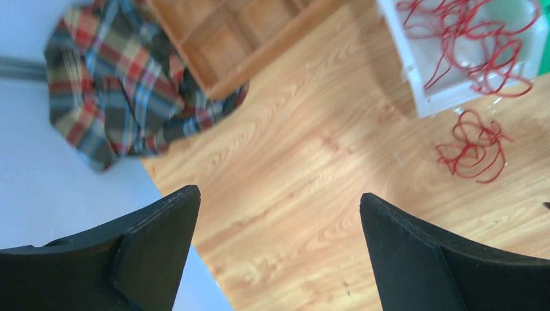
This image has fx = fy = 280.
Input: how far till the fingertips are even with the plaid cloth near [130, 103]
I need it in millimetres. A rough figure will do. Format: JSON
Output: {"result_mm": 275}
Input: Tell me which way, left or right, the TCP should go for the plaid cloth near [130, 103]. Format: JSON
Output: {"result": "left"}
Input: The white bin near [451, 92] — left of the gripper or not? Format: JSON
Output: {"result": false}
